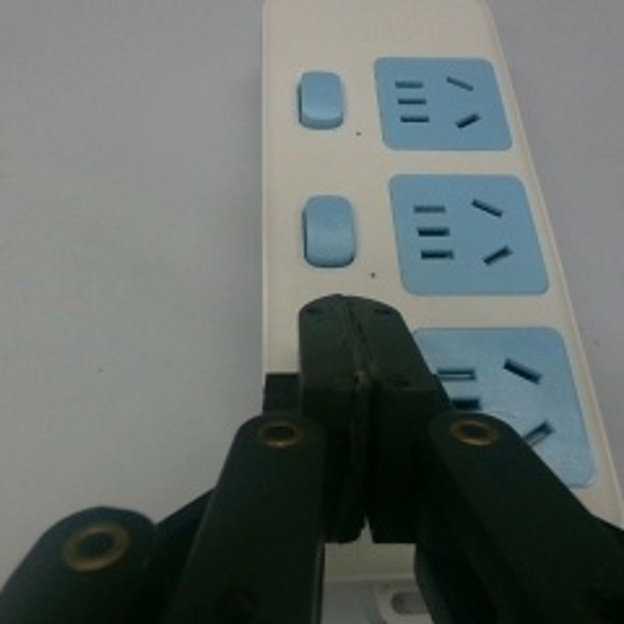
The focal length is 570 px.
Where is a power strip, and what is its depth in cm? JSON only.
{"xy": [404, 224], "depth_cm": 13.5}
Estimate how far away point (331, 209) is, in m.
0.134
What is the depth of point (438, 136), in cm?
14.9
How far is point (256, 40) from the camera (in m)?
0.206
